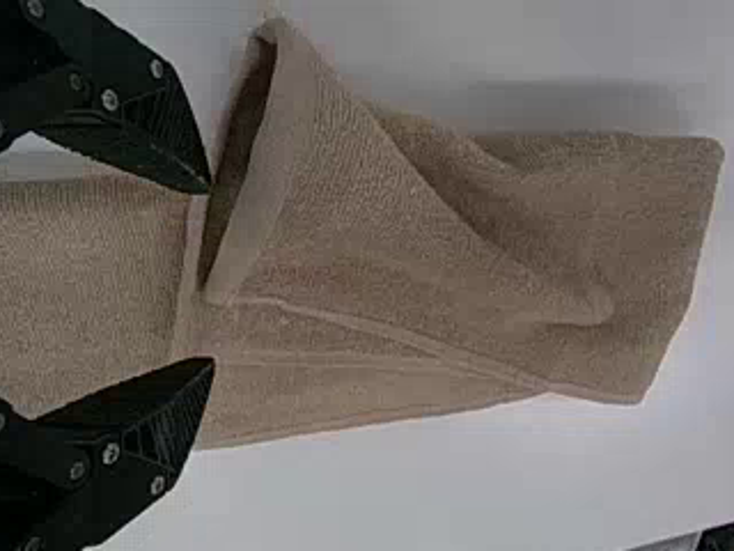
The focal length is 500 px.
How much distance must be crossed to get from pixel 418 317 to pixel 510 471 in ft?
0.566

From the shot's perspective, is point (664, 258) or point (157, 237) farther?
point (664, 258)

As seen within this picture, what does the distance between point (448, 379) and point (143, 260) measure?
0.599 ft

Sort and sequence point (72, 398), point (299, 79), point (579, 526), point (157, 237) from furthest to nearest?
point (579, 526) → point (72, 398) → point (157, 237) → point (299, 79)

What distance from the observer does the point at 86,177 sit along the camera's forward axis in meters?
0.219

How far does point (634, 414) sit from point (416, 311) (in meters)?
0.215

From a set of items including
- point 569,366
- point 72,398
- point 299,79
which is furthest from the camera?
point 569,366

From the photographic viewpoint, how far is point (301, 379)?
28.4 centimetres

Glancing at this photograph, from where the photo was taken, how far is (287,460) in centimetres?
32.0

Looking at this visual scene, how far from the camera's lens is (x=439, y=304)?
10.81 inches

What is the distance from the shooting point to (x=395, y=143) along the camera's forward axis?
220 mm

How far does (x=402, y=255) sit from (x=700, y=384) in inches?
11.13

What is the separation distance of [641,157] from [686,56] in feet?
0.189

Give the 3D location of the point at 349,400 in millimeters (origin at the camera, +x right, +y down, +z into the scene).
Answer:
(-10, 74, 295)

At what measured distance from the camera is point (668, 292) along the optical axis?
0.289 meters

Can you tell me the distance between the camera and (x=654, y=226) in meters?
0.276

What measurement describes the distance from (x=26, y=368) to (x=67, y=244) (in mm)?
72

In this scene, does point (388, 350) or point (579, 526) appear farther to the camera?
point (579, 526)

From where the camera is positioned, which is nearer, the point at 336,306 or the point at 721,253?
the point at 336,306

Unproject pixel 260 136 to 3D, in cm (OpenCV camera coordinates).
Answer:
(-4.3, -5.6, 20.2)

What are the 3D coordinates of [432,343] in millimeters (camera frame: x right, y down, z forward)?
(38, 39, 284)

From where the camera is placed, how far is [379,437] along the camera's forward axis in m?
0.326

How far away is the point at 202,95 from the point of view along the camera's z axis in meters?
0.216
